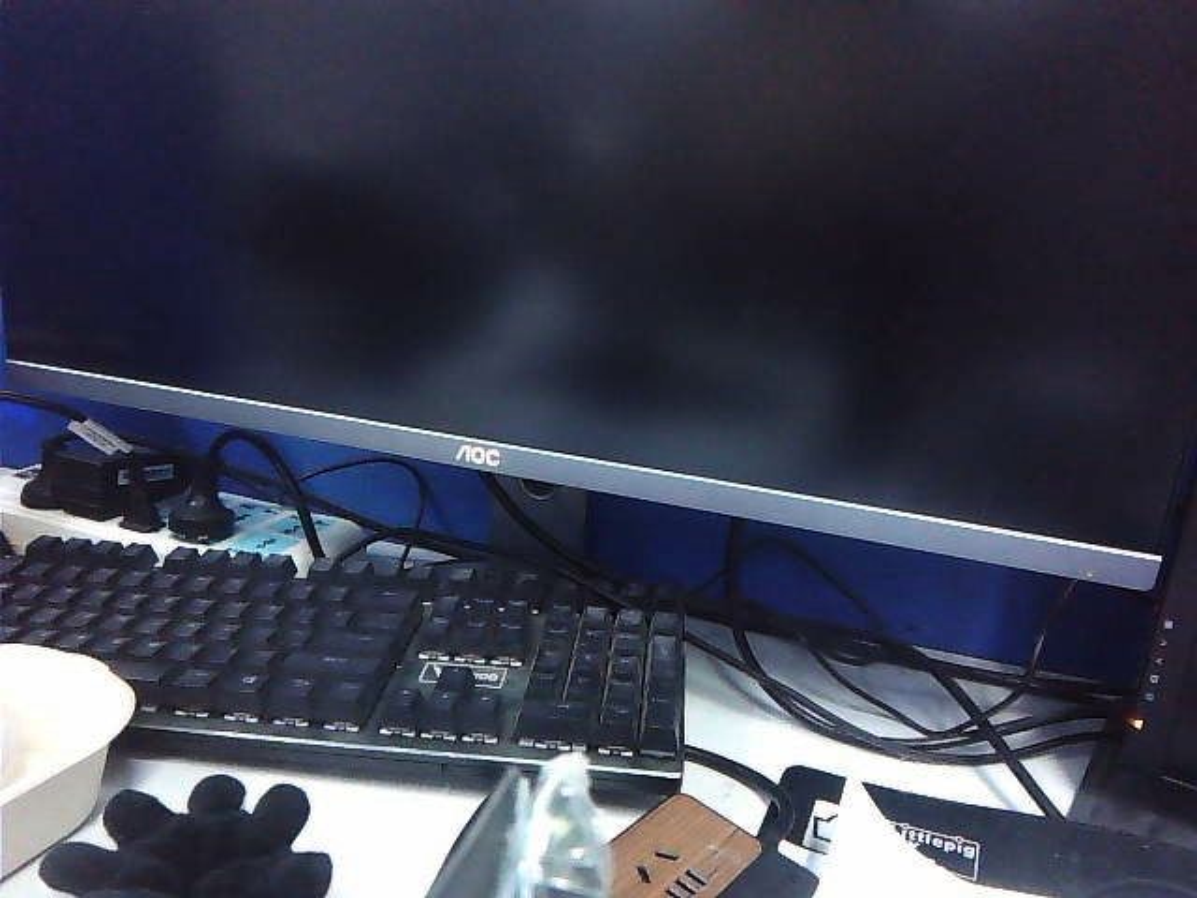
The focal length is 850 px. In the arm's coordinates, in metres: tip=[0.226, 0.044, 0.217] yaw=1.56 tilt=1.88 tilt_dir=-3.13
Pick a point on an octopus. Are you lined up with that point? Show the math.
Octopus: pixel (191, 846)
Going straight down, the gripper lands: below the picture
Offset right in the picture ≈ -0.125 m
Offset up in the picture ≈ 0.164 m
Picture right, in the arm's axes = (cos(yaw), sin(yaw)) = (cos(1.56), sin(1.56)) = (0.011, 1.000)
Picture up, in the arm's axes = (-sin(yaw), cos(yaw)) = (-1.000, 0.011)
Move = offset right * picture right + offset up * picture up = -0.125 * (0.011, 1.000) + 0.164 * (-1.000, 0.011) = (-0.165, -0.123) m
Goal = tip + move = (0.226, 0.044) + (-0.165, -0.123) = (0.061, -0.079) m
Distance to move = sqrt((-0.165)^2 + (-0.123)^2) = 0.206 m
Lined up (within 0.02 m)? 0.206 >= 0.02, so no
